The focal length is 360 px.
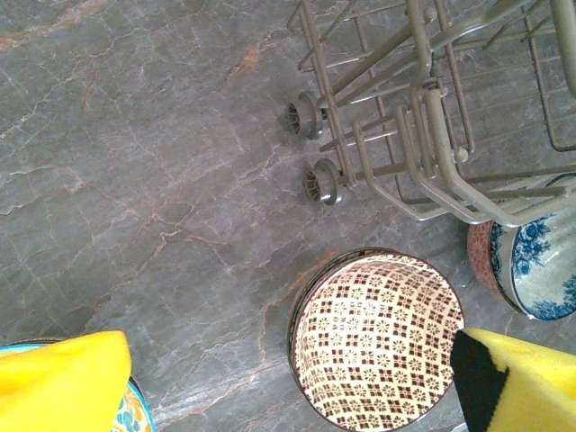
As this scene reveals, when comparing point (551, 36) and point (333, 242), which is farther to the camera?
point (551, 36)

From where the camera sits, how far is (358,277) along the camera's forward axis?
0.865 feet

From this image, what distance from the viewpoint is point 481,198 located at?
138 millimetres

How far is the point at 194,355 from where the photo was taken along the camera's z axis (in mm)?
260

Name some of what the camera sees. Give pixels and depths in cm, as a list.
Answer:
- brown-pink bowl (378,337): 27.2 cm

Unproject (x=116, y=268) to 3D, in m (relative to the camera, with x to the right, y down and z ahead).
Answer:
(-0.117, 0.036, 0.246)

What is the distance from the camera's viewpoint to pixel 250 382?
0.271 m

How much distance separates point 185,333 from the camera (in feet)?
0.846

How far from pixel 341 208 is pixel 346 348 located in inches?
4.34

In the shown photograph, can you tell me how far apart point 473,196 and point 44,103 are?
0.863 ft

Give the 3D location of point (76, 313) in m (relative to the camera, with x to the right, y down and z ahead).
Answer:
(-0.141, 0.066, 0.239)

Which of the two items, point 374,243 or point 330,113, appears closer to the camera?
point 330,113

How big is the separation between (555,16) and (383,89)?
0.214m

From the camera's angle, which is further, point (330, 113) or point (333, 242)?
point (333, 242)

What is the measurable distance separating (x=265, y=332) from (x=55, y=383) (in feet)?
0.713

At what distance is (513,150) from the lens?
34.6 centimetres

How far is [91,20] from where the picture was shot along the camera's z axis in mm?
244

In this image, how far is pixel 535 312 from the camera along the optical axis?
0.272 m
